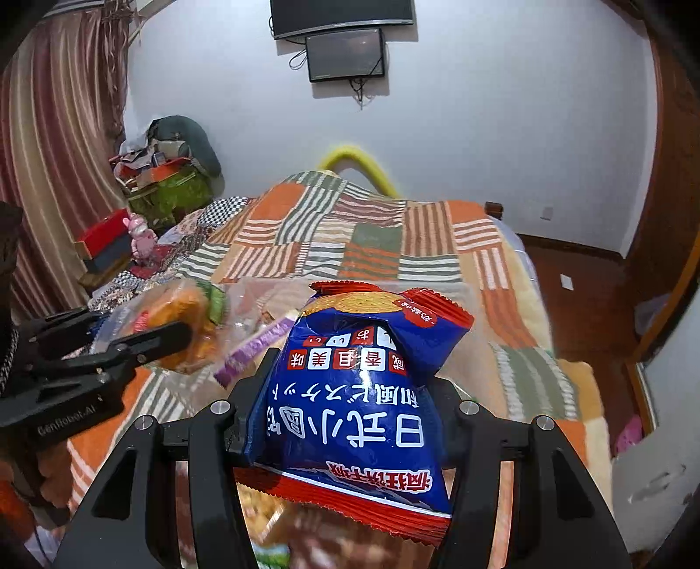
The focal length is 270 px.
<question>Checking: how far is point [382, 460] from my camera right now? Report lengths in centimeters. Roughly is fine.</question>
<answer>6 cm.</answer>
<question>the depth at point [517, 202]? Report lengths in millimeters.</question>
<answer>1321 mm.</answer>
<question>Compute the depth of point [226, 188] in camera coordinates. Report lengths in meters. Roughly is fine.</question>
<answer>1.66 m.</answer>
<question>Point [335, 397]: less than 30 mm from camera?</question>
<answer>No.</answer>
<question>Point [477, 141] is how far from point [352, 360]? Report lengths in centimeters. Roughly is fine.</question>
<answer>154 cm.</answer>
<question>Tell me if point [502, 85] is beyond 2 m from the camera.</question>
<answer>No.</answer>
